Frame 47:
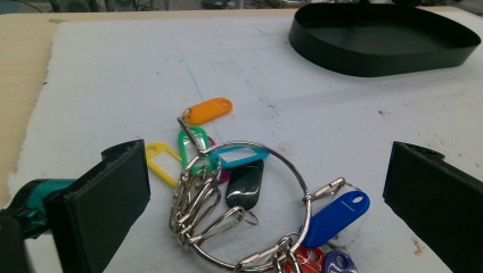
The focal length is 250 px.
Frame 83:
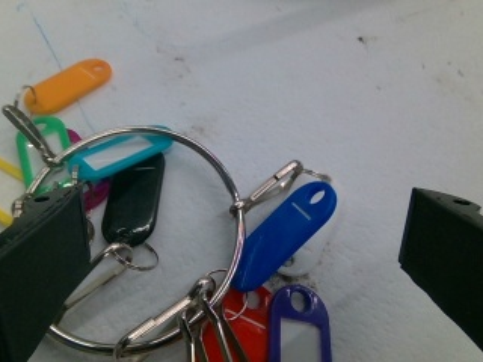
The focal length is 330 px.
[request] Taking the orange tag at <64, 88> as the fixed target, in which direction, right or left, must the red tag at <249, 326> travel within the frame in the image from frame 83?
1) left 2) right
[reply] 1
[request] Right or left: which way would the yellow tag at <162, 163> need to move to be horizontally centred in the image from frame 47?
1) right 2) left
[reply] 1
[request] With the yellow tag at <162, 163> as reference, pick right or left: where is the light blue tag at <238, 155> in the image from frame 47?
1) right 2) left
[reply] 1
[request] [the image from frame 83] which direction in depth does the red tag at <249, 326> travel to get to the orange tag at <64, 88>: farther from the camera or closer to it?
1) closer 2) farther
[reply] 2
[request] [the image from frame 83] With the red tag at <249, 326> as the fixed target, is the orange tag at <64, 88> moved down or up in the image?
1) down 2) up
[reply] 1
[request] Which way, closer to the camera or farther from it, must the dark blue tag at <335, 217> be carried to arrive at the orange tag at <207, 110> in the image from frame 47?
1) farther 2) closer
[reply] 1
